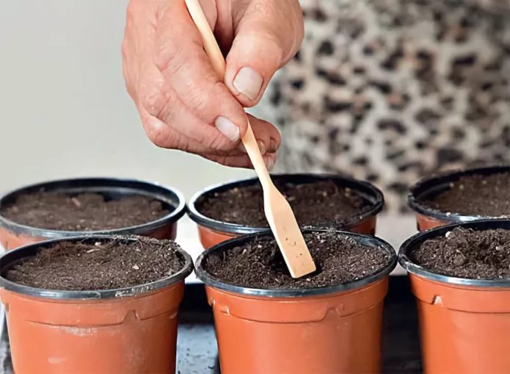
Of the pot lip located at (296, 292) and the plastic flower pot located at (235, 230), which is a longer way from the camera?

I'd go with the plastic flower pot.

